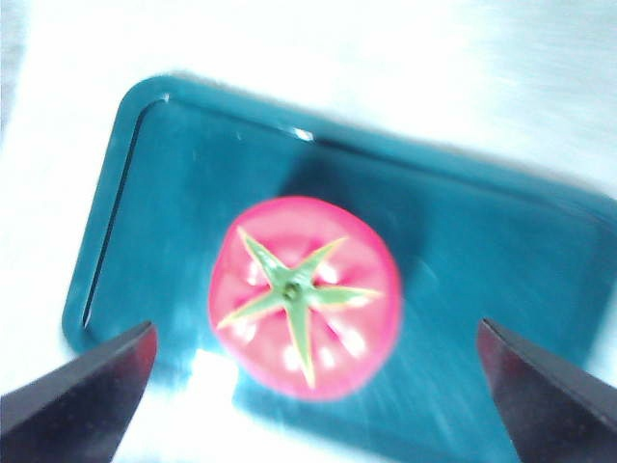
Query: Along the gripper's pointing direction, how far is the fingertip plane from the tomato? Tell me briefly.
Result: Roughly 3.2 centimetres ahead of the tips.
